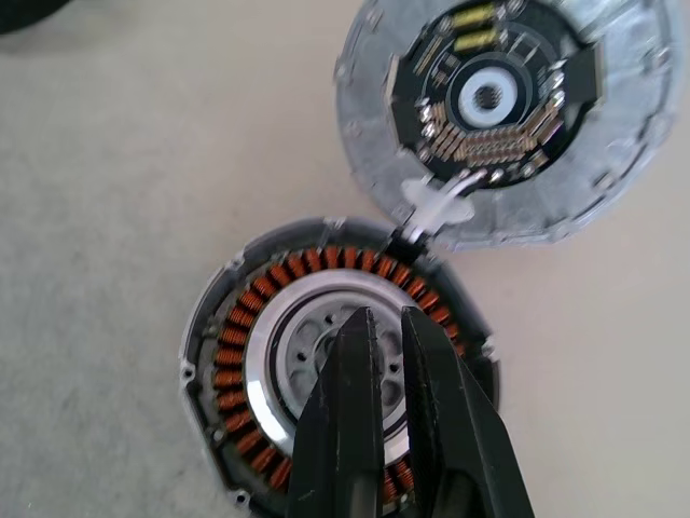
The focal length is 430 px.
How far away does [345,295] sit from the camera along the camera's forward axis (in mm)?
117

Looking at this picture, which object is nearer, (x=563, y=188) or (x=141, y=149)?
(x=563, y=188)

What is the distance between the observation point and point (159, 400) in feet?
0.415

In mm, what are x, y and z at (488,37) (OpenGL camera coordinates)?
(38, 56, -108)

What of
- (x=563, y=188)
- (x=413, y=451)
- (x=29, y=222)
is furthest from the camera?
(x=29, y=222)

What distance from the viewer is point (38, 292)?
135 millimetres

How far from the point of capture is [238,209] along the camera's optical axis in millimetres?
160

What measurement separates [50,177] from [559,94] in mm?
167

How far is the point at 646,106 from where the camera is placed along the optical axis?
9.8 centimetres

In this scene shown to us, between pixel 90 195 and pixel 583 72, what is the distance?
15.9 cm

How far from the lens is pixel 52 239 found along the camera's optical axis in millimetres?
143

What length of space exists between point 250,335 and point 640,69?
0.375ft

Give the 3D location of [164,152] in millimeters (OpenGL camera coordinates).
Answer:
(-69, 41, -166)

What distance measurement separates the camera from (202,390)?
0.111 metres

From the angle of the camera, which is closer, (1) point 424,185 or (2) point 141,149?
(1) point 424,185

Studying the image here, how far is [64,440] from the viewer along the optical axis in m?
0.118

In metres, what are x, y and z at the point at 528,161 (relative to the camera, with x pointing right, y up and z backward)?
(0.049, 0.025, -0.109)

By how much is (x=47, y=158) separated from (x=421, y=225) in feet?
0.456

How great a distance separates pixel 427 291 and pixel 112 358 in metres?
0.098

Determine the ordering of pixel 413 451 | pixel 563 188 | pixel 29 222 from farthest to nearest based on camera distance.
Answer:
pixel 29 222, pixel 563 188, pixel 413 451

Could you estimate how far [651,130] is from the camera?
0.323 feet

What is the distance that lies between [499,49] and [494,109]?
1.5 cm

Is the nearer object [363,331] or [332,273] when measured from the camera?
[363,331]
